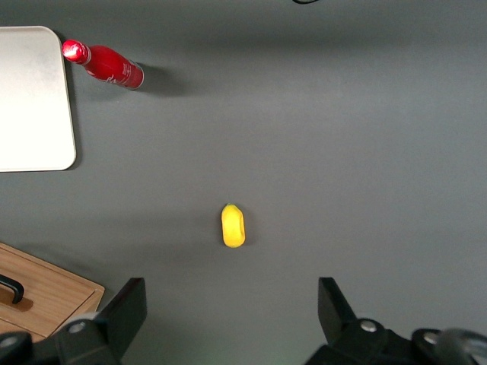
Suppose the frame gets spun around a half turn. Would the bottle @ (106, 65) then be to the right or left of the yellow lemon @ (233, 224)? Right
Cutting a strip off one side of this photo to lose the yellow lemon @ (233, 224) but keep the bottle @ (106, 65), which side should I cut, right or left? Right
